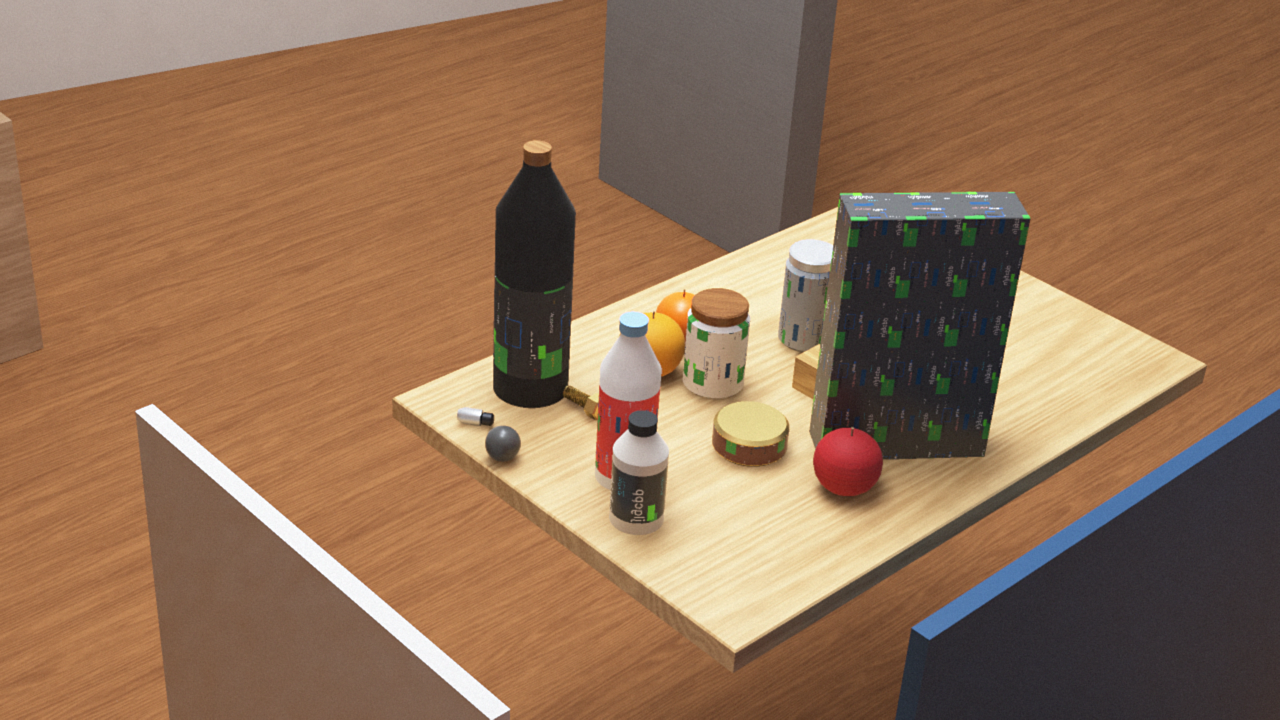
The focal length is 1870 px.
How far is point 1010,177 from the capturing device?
4.18 meters

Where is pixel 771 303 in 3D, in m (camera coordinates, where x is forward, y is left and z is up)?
(2.369, -0.166, 0.071)

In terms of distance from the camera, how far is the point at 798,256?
7.273ft

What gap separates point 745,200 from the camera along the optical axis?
3.73 m

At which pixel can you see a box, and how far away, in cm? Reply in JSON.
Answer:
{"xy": [918, 319], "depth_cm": 199.9}

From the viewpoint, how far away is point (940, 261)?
1962mm

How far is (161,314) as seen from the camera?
11.507 ft

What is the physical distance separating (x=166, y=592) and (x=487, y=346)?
1505 mm

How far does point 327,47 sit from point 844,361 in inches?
111.33

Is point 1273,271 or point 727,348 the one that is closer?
point 727,348

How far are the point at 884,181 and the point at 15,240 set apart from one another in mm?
1854

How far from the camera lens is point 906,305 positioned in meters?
1.99

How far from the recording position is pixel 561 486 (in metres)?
2.02

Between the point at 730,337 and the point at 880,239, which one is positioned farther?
the point at 730,337

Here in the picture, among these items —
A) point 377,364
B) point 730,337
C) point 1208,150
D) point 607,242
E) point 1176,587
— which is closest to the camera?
point 1176,587

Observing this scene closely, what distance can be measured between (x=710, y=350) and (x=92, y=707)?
3.631 ft

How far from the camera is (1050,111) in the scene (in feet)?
14.70

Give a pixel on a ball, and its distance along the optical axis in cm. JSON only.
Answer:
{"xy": [502, 443], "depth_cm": 203.0}

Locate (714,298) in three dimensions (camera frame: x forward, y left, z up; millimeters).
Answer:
(2149, -85, 71)
